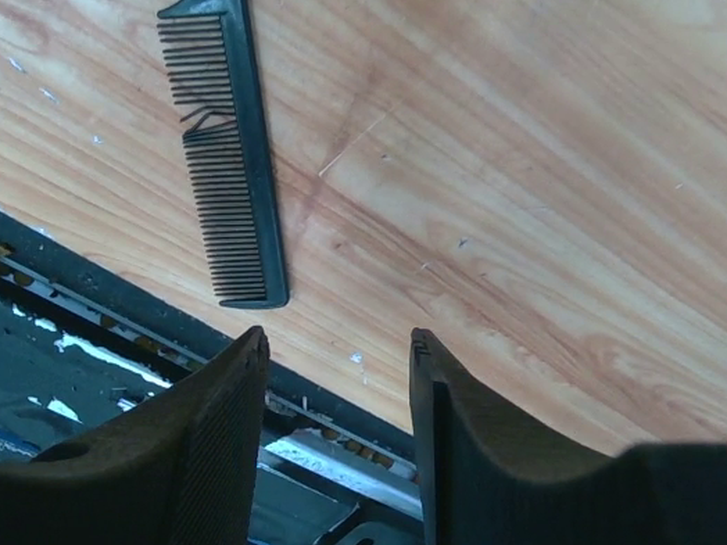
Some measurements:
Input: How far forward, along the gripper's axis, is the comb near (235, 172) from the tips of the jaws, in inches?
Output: 2.1 in ahead.
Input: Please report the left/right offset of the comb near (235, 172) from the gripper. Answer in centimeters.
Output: I'd say 3.3 cm left.
